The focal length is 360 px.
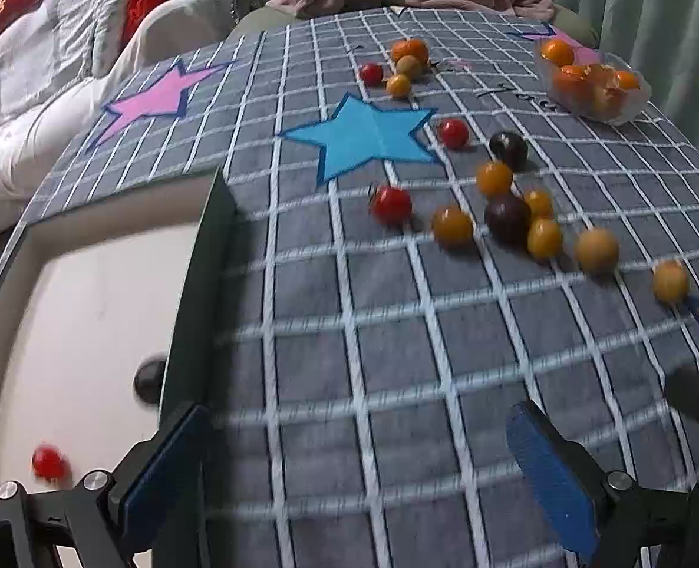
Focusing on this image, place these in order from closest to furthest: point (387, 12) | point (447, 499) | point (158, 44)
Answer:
1. point (447, 499)
2. point (387, 12)
3. point (158, 44)

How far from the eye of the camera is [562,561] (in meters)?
0.098

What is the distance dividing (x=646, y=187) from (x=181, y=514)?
36.2 centimetres

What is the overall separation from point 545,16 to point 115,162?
96.7 cm

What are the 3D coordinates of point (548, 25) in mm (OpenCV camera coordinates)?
(329, -443, 430)

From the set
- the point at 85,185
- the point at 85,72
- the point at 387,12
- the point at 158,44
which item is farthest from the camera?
the point at 85,72

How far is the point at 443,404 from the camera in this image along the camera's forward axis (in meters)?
0.146

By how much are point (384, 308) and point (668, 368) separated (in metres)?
0.161

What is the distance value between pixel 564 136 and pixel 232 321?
0.287 m

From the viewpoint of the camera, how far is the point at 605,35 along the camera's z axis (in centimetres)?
60.4

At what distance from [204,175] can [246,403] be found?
0.463 feet

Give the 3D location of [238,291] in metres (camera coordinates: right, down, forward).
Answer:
(-0.060, 0.004, 0.191)

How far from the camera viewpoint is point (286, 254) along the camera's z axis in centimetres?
20.1

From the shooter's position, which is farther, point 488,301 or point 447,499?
point 488,301

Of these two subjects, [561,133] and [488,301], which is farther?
[561,133]

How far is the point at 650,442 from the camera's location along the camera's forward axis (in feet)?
0.382

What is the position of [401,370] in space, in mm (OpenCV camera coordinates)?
(23, 38, 158)

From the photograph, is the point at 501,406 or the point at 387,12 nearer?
the point at 501,406

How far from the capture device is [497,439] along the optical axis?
13.4cm

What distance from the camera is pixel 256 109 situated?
31.1 cm

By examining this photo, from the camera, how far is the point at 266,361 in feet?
0.544

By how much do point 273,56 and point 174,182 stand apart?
0.967 feet

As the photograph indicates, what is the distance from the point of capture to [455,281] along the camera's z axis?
0.180 m
